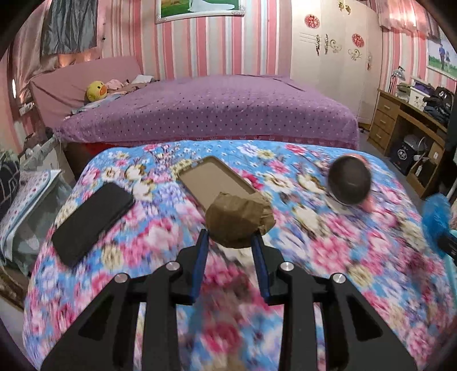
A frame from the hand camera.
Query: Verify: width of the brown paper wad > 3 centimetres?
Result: Yes.
